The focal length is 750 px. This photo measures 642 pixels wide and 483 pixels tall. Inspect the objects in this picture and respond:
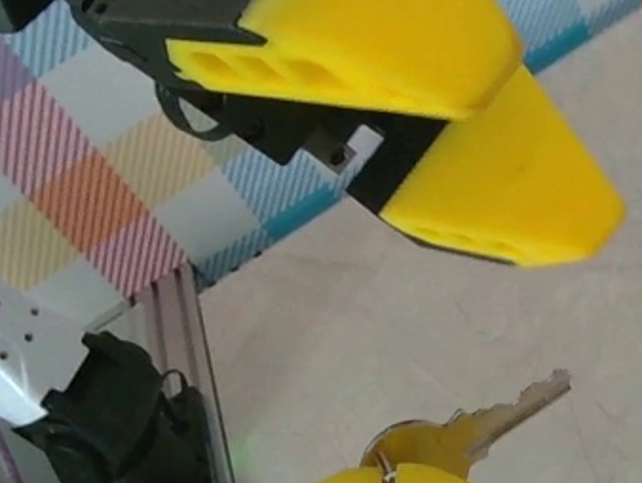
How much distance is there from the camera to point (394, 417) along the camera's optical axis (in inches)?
20.91

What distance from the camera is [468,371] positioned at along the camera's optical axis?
52.4cm

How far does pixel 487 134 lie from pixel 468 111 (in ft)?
0.262

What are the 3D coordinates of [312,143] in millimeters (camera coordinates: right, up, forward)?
(-2, 28, 211)

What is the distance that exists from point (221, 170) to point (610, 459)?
523 mm

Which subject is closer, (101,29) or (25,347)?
(101,29)

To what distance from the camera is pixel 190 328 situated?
748 millimetres

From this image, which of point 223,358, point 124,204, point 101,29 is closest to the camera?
point 101,29

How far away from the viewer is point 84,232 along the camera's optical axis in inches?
32.01

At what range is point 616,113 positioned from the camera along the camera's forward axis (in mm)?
650

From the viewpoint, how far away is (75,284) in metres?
0.839

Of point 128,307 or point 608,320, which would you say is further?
point 128,307

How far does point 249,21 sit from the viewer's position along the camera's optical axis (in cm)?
11.1

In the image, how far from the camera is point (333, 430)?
1.810 feet

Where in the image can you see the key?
[483,430]

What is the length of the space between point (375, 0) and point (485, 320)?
18.35 inches

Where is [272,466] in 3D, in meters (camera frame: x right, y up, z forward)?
(-0.035, -0.165, 0.556)

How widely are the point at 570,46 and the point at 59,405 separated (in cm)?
67.2
